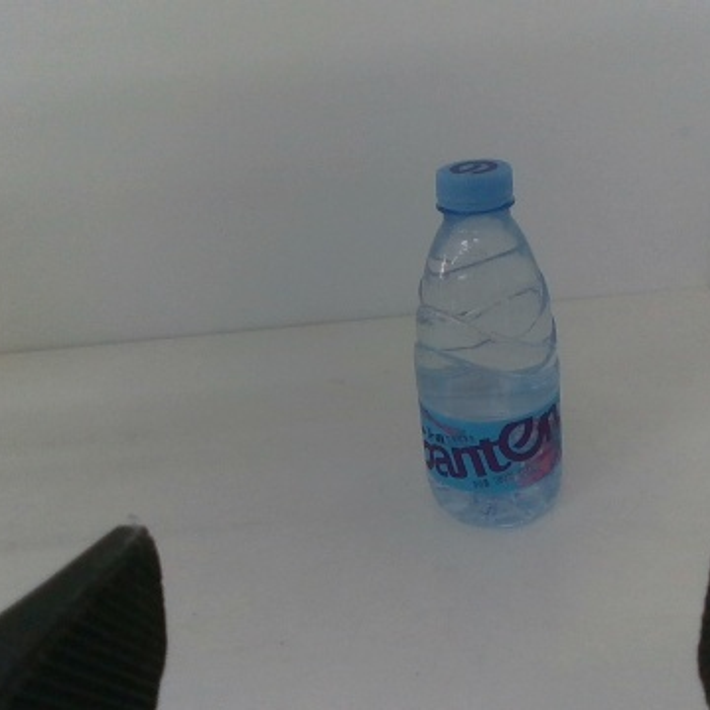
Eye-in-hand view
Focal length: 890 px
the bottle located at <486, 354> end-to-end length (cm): 16
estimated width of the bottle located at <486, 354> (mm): 59
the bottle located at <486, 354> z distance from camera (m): 0.37
